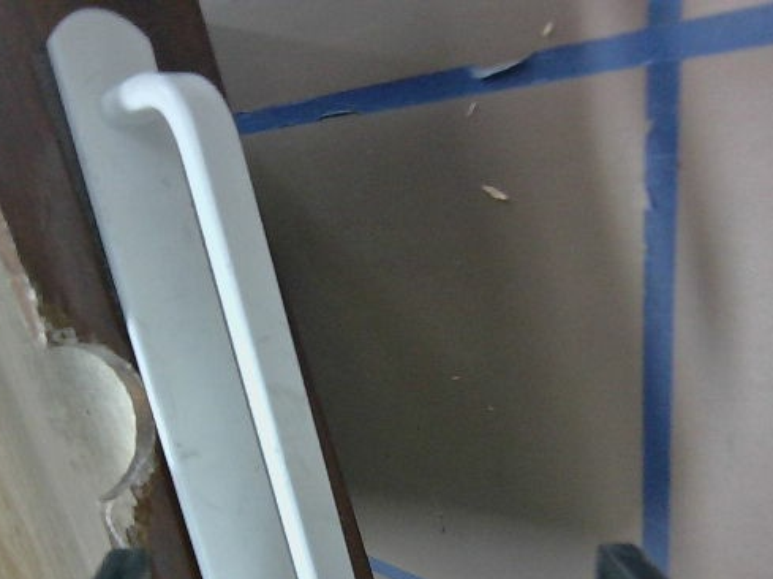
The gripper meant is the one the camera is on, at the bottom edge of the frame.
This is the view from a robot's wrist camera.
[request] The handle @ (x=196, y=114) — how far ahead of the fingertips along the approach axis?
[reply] 1.9cm
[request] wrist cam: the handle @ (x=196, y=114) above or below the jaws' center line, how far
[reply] 9.3cm up
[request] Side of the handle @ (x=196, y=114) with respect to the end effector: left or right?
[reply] left
